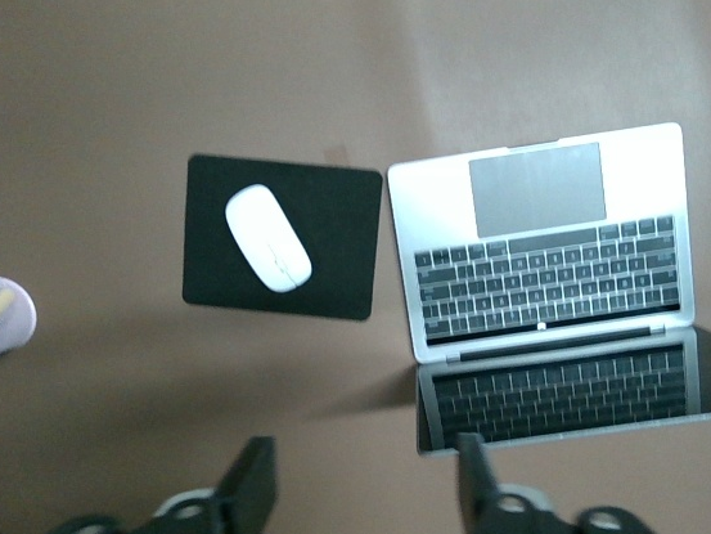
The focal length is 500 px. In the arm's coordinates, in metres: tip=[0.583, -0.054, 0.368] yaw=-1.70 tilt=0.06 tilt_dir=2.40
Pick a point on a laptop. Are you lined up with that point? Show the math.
Laptop: pixel (549, 246)
Where the gripper would land: (399, 282)
Offset right in the image ~ 0.157 m
Offset up in the image ~ 0.035 m
Image right, in the arm's axes = (cos(yaw), sin(yaw)) = (cos(-1.70), sin(-1.70)) = (-0.129, -0.992)
Image up, in the arm's axes = (-sin(yaw), cos(yaw)) = (0.992, -0.129)
Move = offset right * image right + offset up * image up = 0.157 * (-0.129, -0.992) + 0.035 * (0.992, -0.129) = (0.014, -0.160) m
Target = tip + move = (0.583, -0.054) + (0.014, -0.160) = (0.597, -0.214) m
Distance to move = sqrt(0.014**2 + (-0.160)**2) = 0.161 m
Lined up (within 0.02 m)? 0.161 >= 0.02, so no
